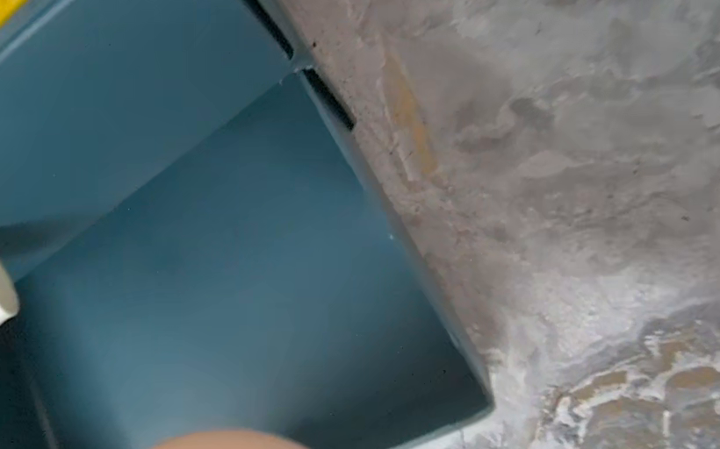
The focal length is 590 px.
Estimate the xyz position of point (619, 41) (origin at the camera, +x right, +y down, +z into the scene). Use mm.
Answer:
(83, -58, 220)

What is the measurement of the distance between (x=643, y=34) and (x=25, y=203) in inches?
7.93

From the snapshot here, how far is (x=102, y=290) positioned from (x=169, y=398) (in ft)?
0.18

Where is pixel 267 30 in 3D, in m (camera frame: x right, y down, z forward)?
(-0.023, -0.042, 0.134)

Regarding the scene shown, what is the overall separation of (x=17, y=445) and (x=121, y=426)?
0.04m

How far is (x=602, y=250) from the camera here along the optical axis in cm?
21.5

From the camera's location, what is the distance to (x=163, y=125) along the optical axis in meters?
0.14

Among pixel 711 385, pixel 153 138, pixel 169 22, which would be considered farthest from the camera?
pixel 711 385

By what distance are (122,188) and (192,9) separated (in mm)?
63

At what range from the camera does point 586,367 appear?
21.2 cm

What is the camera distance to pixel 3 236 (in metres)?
0.14

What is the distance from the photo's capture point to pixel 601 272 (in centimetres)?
21.4

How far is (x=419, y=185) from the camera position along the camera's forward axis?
22.8 cm

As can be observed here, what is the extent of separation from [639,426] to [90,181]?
0.591ft

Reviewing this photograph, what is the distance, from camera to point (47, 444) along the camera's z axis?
243mm

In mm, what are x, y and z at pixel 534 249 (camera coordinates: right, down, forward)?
(56, 8, 218)

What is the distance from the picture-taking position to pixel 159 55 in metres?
0.12

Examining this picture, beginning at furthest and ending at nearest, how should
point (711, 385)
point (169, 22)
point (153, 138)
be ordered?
point (711, 385) → point (153, 138) → point (169, 22)

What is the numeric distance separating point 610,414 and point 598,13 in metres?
0.12

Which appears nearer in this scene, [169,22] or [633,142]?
[169,22]

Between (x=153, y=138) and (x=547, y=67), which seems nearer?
(x=153, y=138)

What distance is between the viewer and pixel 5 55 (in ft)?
0.31

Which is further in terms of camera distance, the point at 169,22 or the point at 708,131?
the point at 708,131
